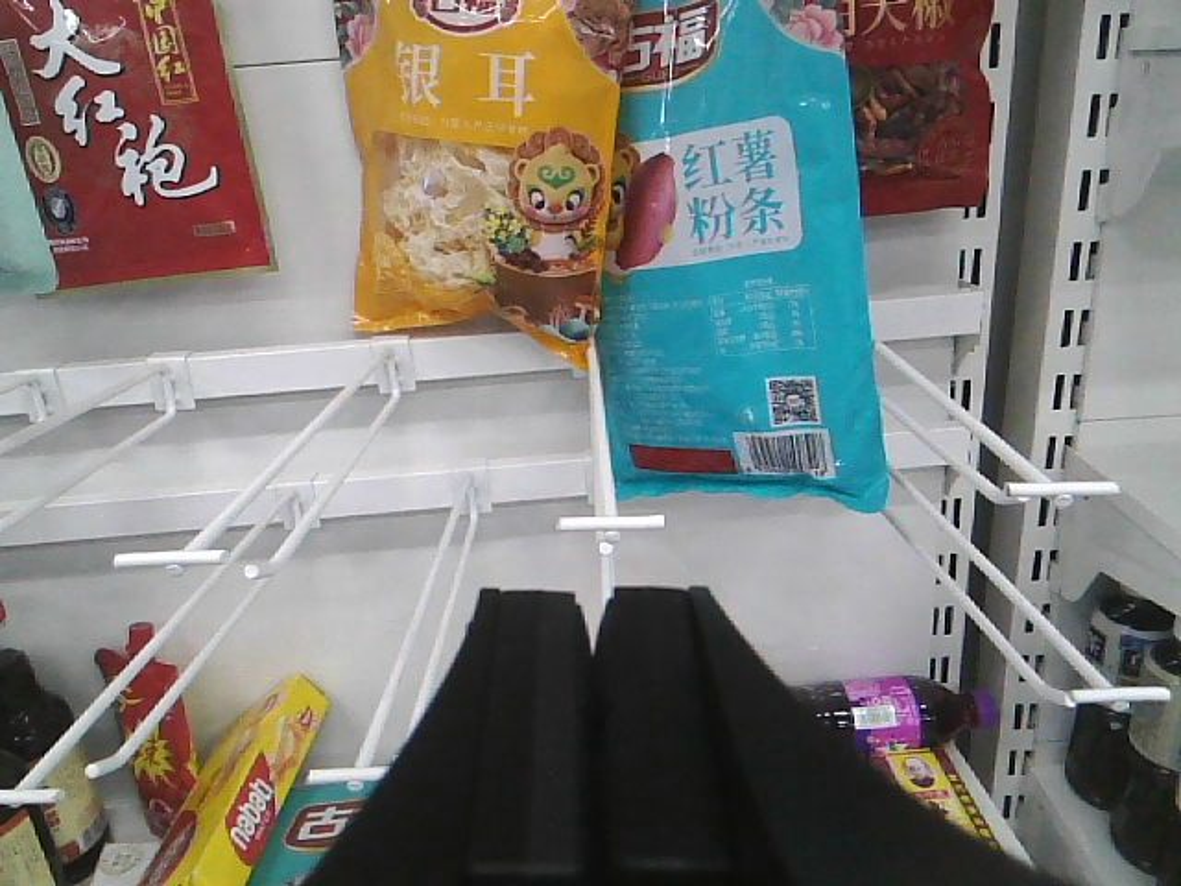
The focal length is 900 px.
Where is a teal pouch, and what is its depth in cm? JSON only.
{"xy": [739, 259], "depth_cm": 51.4}
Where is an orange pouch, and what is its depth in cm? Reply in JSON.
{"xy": [484, 167], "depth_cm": 52.3}
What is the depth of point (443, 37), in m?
0.503
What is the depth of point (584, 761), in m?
0.085
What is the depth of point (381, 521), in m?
0.690
